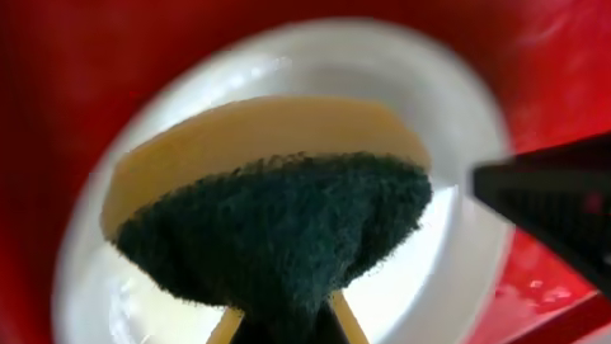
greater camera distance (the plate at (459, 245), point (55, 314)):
plate at (459, 245)
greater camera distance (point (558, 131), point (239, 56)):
point (558, 131)
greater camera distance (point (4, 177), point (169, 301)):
point (169, 301)
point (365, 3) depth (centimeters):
15.6
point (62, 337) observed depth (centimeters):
14.6
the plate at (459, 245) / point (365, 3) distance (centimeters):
12.9
